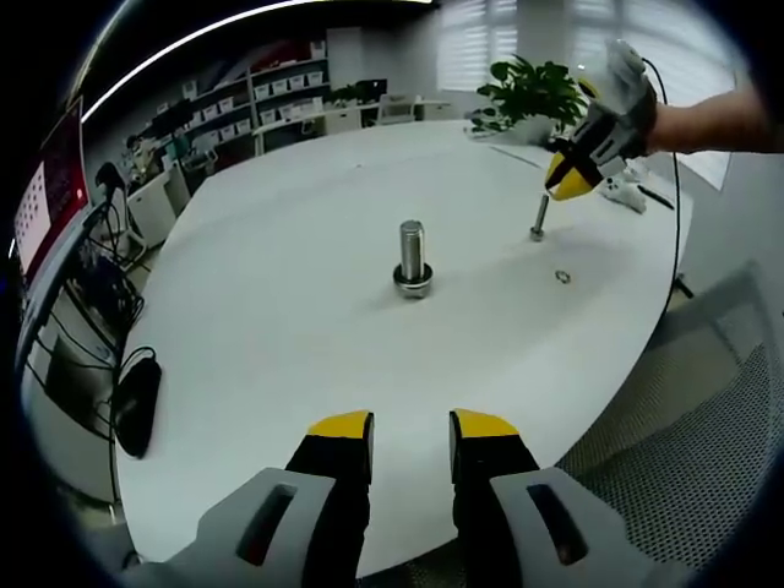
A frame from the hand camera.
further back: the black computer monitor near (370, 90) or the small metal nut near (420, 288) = the black computer monitor
